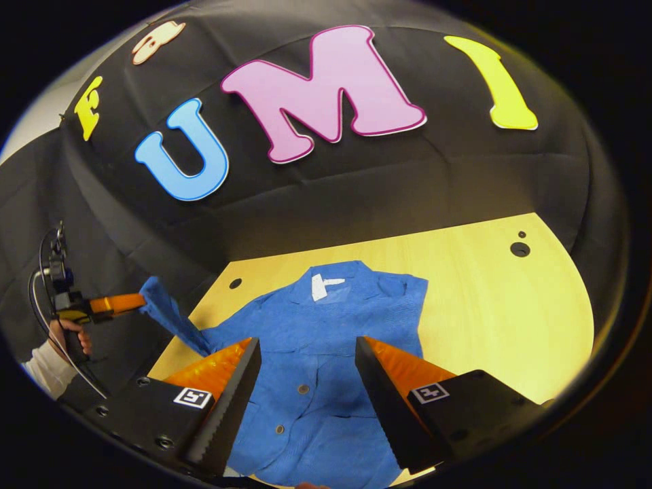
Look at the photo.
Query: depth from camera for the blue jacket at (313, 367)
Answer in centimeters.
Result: About 32.9 centimeters
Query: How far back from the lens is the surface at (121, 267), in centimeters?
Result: About 58.8 centimeters
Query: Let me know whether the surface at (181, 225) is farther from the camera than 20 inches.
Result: Yes
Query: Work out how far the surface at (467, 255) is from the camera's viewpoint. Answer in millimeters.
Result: About 435 millimeters
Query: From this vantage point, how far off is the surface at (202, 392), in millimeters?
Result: About 58 millimeters
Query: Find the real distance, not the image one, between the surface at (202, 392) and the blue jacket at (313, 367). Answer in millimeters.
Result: About 326 millimeters
